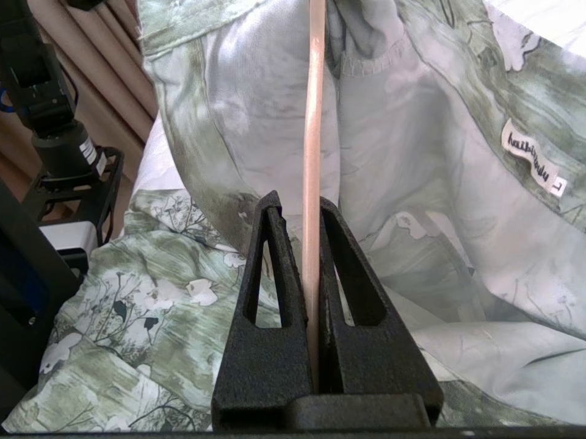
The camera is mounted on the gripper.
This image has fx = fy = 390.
How much distance separates the camera from the spot at pixel (150, 325)?
about 14.9 inches
What's the camera depth reading for the spot at pixel (152, 192)?
about 19.6 inches
Say how far the spot at pixel (133, 391) is from the spot at pixel (12, 146).
about 57.5 inches
Could you check if the spot at pixel (133, 391) is closer to the camera than 18 inches? Reply YES or NO.
YES
Less than 30 inches from the camera: is that where the spot at pixel (12, 146) is? Reply YES or NO.
NO
Where along the depth axis is the spot at pixel (16, 283), counting from the camera?
about 16.2 inches
How much more distant from the viewpoint is the spot at pixel (143, 88) than the spot at pixel (97, 301)?
about 46.7 inches
I need the actual distance from the spot at pixel (16, 283) to the spot at pixel (97, 301), not the on-screen one.
about 3.7 inches
